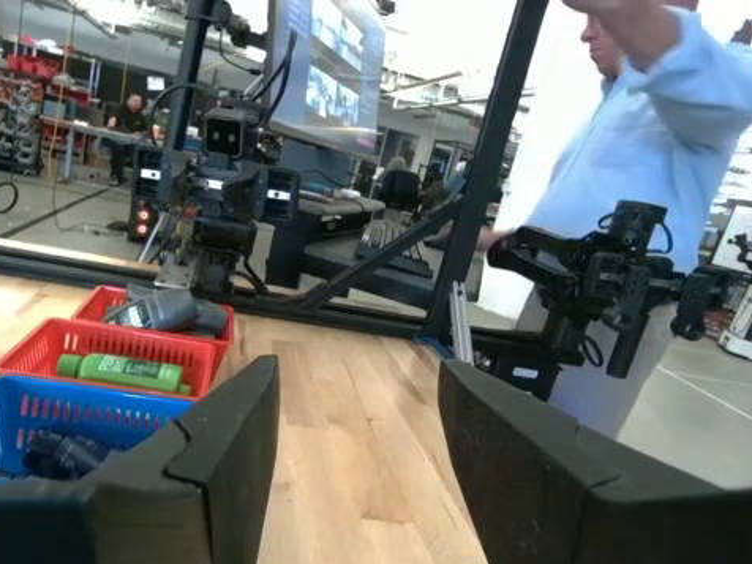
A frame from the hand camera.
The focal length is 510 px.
- up or down in the picture so the gripper points at the blue tray at x=22, y=405
- Down.
- How far ahead along the tool axis is the blue tray at x=22, y=405 from the TCP in mm?
- 218 millimetres.
- Give the horizontal offset in the image from the fingertips to the blue tray at x=22, y=405. Report lengths in mm.
- 220 millimetres left.
